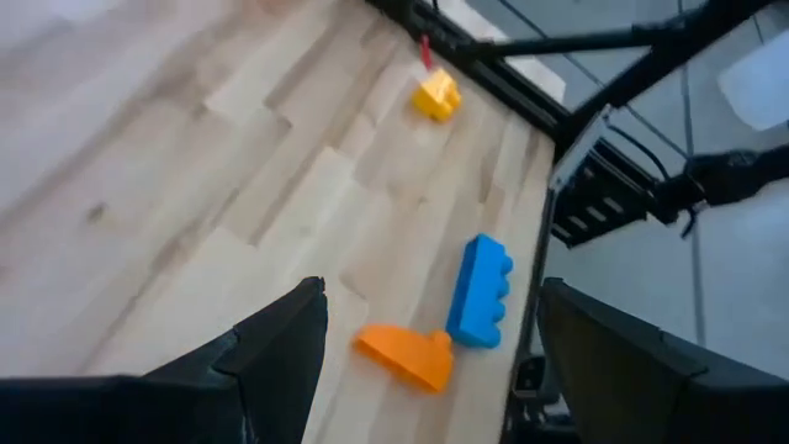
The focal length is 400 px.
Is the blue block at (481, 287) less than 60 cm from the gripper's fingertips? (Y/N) Y
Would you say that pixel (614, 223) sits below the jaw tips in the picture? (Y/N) N
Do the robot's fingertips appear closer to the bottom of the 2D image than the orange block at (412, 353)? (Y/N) N
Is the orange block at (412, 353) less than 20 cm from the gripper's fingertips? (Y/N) N
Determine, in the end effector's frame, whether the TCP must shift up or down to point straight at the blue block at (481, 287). down
